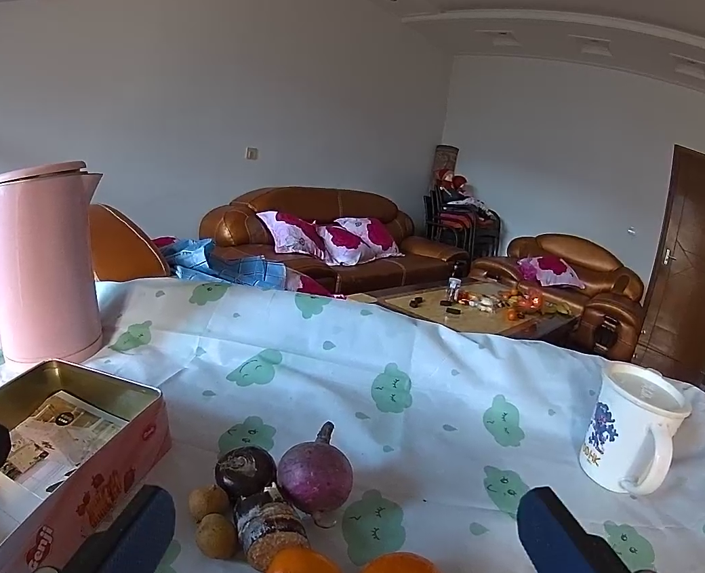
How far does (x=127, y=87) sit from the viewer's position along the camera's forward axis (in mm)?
2127

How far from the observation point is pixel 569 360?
0.43 metres

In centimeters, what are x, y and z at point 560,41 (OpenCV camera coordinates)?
(196.9, -250.7, 318.2)

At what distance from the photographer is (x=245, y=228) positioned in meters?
2.60

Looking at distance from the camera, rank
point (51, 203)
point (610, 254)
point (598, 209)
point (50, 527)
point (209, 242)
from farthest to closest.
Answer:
1. point (598, 209)
2. point (610, 254)
3. point (209, 242)
4. point (51, 203)
5. point (50, 527)

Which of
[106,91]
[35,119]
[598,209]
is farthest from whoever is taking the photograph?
[598,209]

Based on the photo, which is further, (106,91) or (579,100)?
(579,100)

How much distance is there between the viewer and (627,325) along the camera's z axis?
2.69 metres

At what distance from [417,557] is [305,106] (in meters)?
3.44

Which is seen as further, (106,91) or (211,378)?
(106,91)

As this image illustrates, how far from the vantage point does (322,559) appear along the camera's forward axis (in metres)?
0.18

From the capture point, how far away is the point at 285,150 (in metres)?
3.17

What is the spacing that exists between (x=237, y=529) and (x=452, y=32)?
471.4 cm

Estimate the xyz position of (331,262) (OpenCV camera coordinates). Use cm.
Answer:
(-13.6, -15.9, 268.8)

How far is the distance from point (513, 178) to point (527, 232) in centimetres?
60.9

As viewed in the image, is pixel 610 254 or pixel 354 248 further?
pixel 610 254

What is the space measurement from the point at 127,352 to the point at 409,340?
0.33 metres

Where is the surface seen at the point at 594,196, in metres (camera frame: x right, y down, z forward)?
(2.385, -1.011, 3.615)

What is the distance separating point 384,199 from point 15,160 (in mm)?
2998

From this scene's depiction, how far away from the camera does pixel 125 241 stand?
1298 millimetres

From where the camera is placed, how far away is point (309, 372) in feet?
1.42

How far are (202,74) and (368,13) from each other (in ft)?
6.05

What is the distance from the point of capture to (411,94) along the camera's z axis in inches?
160.97
